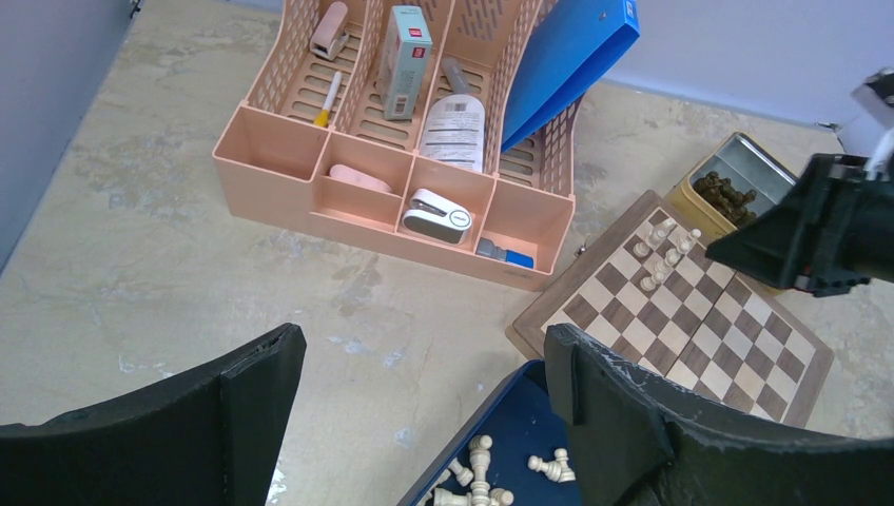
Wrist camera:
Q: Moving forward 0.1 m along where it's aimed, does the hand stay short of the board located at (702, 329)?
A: yep
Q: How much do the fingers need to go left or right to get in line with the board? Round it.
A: 0.28 m to the right
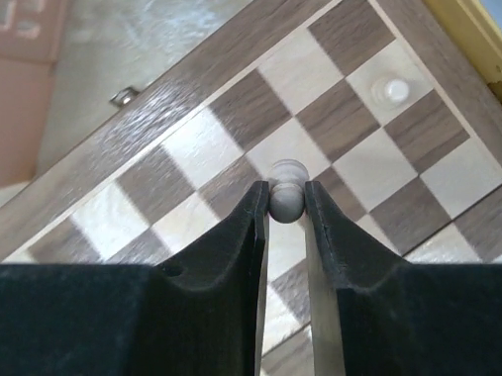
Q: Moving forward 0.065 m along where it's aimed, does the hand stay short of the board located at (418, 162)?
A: nope
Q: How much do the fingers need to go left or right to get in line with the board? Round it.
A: 0.06 m to the right
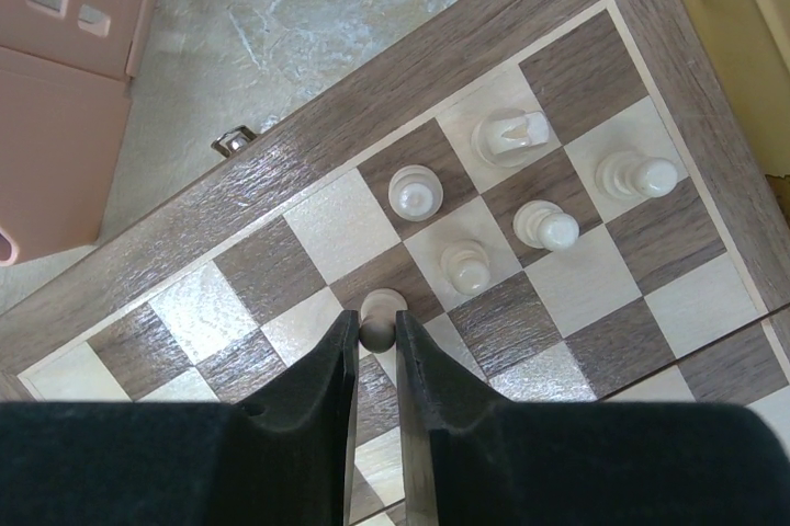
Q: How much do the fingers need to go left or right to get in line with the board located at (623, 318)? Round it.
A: 0.09 m to the right
